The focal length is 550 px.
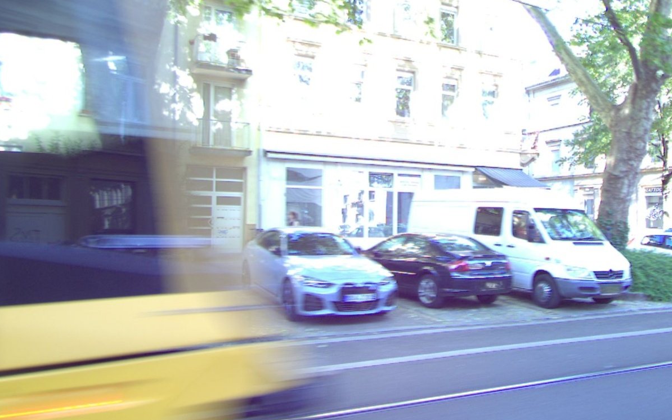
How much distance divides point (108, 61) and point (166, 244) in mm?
643

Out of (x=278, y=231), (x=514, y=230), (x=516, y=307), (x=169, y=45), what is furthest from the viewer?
(x=514, y=230)

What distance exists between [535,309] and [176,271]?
383 inches

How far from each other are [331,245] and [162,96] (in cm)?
93

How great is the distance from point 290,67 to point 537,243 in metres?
10.0

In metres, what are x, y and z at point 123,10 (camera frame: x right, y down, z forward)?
(-0.72, -0.65, 1.94)

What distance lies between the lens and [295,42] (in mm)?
2529

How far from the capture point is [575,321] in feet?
30.3

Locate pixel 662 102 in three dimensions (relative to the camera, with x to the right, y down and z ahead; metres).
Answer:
(17.06, -5.42, 28.20)

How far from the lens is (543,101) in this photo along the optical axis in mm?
43445

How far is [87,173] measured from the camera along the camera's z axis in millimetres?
2003

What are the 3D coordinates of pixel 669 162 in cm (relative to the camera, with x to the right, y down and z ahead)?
(2089, -285, 3375)

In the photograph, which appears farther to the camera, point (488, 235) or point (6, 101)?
point (488, 235)

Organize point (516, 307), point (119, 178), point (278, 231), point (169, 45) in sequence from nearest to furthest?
1. point (119, 178)
2. point (169, 45)
3. point (278, 231)
4. point (516, 307)

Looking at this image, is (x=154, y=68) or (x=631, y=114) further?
(x=631, y=114)

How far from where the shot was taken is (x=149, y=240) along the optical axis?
2.01m

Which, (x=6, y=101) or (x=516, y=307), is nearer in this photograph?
(x=6, y=101)

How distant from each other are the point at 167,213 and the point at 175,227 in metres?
0.08

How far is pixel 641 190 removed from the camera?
35.8 m

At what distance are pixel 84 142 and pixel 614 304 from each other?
11.6 m

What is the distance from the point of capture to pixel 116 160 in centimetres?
203

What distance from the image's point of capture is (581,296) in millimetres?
12151

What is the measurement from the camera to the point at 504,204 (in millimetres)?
12460
